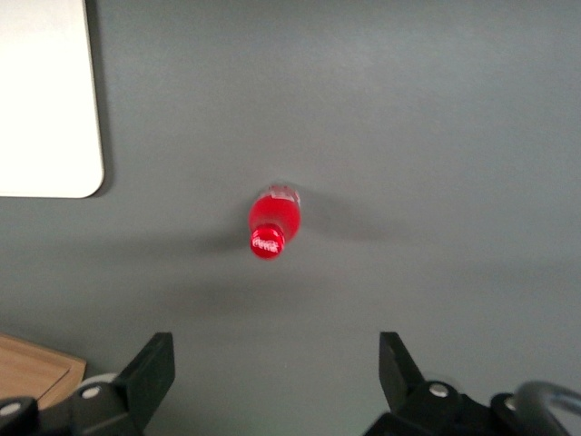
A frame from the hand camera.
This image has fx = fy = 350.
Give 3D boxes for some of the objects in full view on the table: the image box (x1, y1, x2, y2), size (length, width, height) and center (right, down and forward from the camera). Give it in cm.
- red Coca-Cola bottle: [249, 185, 300, 260], [4.3, 4.2, 18.5], [-1.2, -1.2, 35.9] cm

